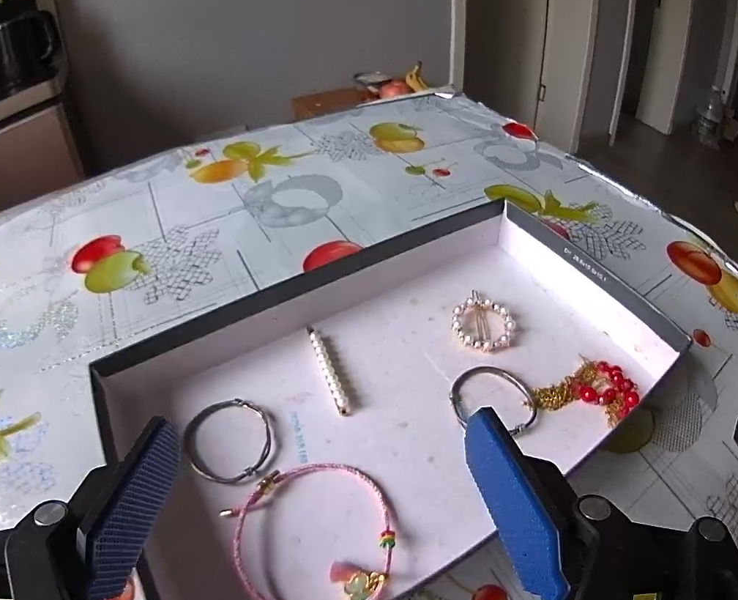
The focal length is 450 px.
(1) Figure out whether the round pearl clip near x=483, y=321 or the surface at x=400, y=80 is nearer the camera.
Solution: the round pearl clip near x=483, y=321
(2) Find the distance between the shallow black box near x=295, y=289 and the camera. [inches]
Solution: about 10.1 inches
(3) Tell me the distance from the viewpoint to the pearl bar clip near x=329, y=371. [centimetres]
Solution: about 24.4 centimetres
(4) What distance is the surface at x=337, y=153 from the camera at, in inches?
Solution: about 18.1 inches
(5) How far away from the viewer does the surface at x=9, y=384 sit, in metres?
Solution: about 0.237 metres
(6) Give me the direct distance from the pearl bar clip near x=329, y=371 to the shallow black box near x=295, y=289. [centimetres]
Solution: about 5.1 centimetres
